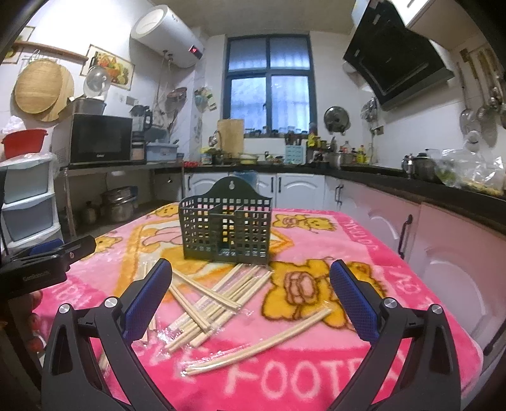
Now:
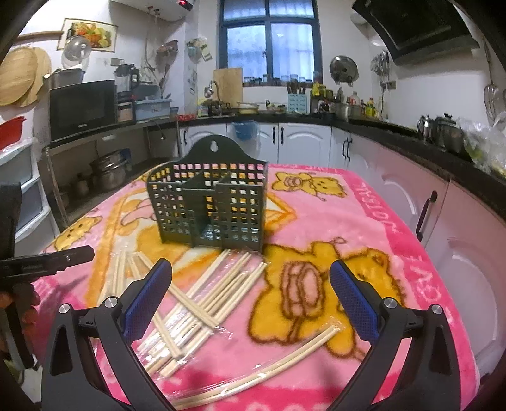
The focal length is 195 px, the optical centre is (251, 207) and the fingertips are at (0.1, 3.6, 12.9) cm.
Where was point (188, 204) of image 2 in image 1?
[212, 226]
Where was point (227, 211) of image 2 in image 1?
[243, 232]
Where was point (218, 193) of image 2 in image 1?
[236, 217]
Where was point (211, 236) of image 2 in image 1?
[227, 253]
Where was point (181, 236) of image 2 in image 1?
[202, 253]
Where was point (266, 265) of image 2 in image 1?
[271, 273]
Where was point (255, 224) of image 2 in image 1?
[263, 243]
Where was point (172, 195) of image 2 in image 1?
[199, 219]
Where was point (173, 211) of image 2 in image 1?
[198, 232]
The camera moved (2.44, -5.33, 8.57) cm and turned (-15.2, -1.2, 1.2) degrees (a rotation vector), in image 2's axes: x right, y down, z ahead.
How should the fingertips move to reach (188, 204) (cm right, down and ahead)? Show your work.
In image 1: (212, 226)
Lens distortion: small
With the camera's turn undone = (212, 226) rotated by (15.2, 1.2, -1.2) degrees = (216, 175)
Parallax in y = 175 - 204 = -29 px
Pixels from centre = 175 - 207 = -32 px
Depth = (focal length * move down - pixels from centre * move ahead) / parallax = (195 * (-5.33) - (-32) * 8.57) / (-29) = (-1039.35 - (-274.24)) / (-29) = -765.11 / (-29) = 26.4 cm
Right of the camera ≈ -8.8 cm
Down from the camera ≈ -0.5 cm
From the fingertips = (right, down, depth) - fingertips = (-8.8, -0.5, 26.4) - (0.1, 3.6, 12.9) = (-8.9, -4.1, 13.5) cm
Between the fingers? no
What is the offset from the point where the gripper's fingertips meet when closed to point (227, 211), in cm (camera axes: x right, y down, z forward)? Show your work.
In image 1: (243, 232)
Lens distortion: small
With the camera's turn undone = (243, 232) rotated by (15.2, 1.2, -1.2) degrees = (247, 180)
Parallax in y = 180 - 211 = -31 px
Pixels from centre = 180 - 207 = -27 px
Depth = (focal length * move down - pixels from centre * move ahead) / parallax = (195 * (-5.33) - (-27) * 8.57) / (-31) = (-1039.35 - (-231.39)) / (-31) = -807.96 / (-31) = 26.1 cm
Right of the camera = (x - centre x) * depth / focal length = (227 - 251) * 26.1 / 195 = -3.2 cm
Down from the camera = (y - centre y) * depth / focal length = (211 - 207) * 26.1 / 195 = 0.5 cm
From the fingertips = (right, down, depth) - fingertips = (-3.2, 0.5, 26.1) - (0.1, 3.6, 12.9) = (-3.3, -3.1, 13.2) cm
Between the fingers? no
